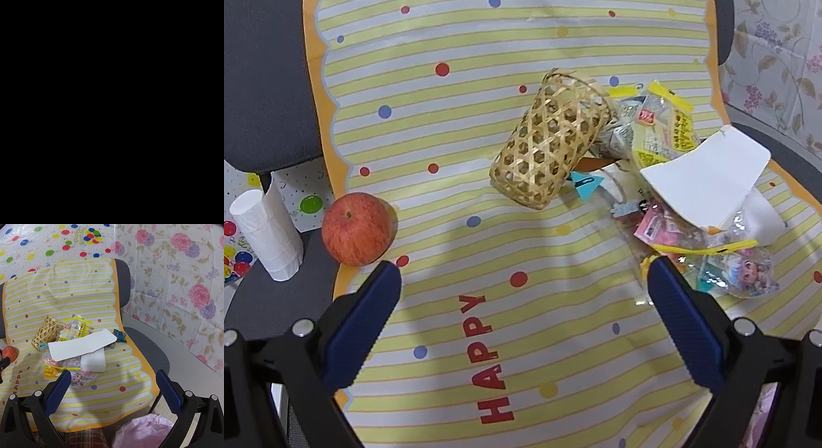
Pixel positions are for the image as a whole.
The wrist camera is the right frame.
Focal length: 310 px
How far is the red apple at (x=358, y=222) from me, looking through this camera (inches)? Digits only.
10.4

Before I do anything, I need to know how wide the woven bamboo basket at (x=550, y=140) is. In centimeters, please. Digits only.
7.0

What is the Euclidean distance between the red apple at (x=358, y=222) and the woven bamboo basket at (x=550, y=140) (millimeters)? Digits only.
200

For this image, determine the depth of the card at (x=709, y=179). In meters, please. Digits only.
0.248

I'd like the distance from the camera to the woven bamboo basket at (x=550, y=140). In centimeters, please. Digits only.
28.4

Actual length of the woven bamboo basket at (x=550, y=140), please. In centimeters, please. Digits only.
14.1

